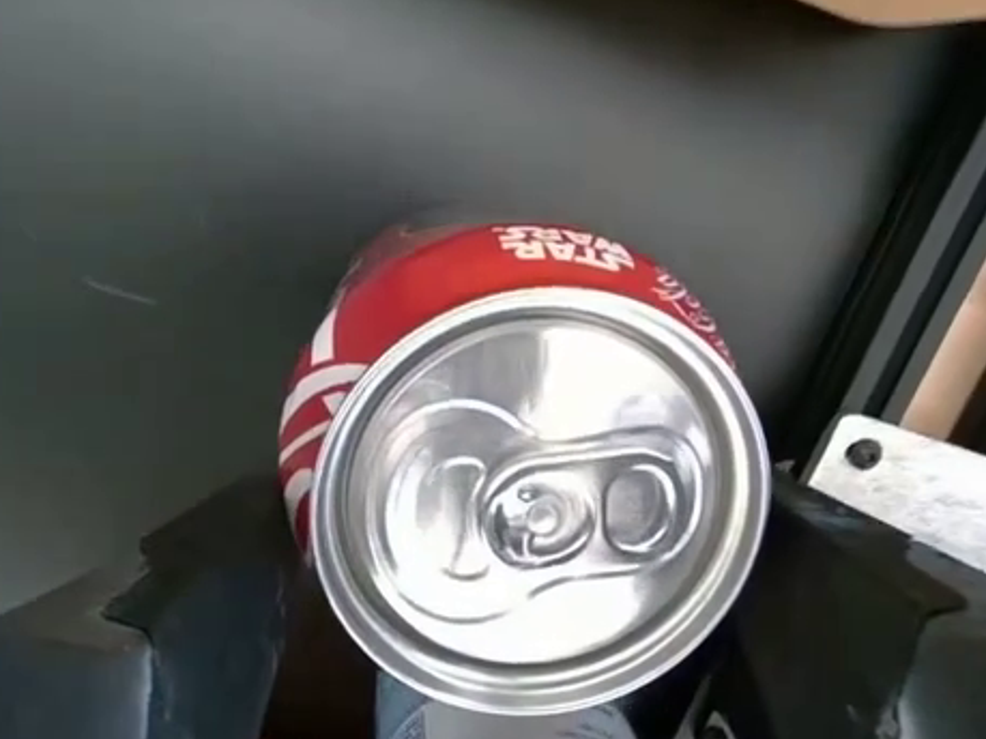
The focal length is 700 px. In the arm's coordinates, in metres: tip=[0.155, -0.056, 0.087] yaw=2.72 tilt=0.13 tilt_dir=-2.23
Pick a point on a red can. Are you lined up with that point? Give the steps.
Red can: pixel (533, 447)
Where the gripper would land: (492, 490)
Gap right in the picture ≈ 0.001 m
Gap up in the picture ≈ 0.017 m
Picture right, in the arm's axes = (cos(yaw), sin(yaw)) = (cos(2.72), sin(2.72)) = (-0.912, 0.409)
Picture up, in the arm's axes = (-sin(yaw), cos(yaw)) = (-0.409, -0.912)
Move = gap right · picture right + gap up · picture up = 0.001 · (-0.912, 0.409) + 0.017 · (-0.409, -0.912) = (-0.008, -0.015) m
Goal = tip + move = (0.155, -0.056) + (-0.008, -0.015) = (0.147, -0.071) m
Length of the move = √((-0.008)² + (-0.015)²) = 0.017 m
Lined up (within 0.02 m)? 0.017 < 0.02, so yes
